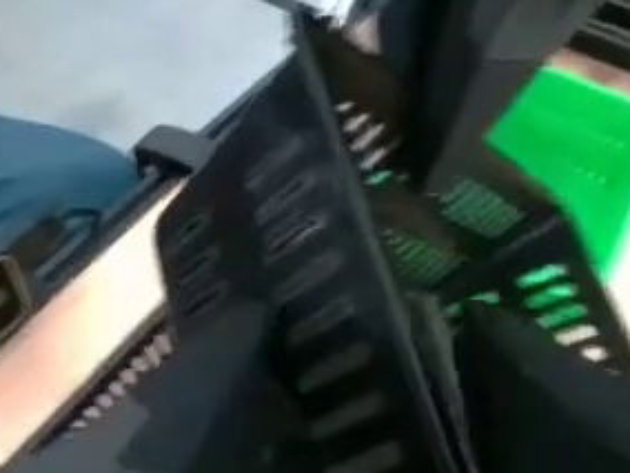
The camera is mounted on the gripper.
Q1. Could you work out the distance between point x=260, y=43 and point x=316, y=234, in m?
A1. 1.819 m

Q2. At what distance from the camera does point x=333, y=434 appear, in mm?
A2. 104 mm

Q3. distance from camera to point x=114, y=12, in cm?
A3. 189.7 cm

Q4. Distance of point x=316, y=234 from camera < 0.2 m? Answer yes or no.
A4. yes

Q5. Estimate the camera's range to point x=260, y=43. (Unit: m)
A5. 1.854 m

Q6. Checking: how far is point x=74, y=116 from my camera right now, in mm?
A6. 1604 mm

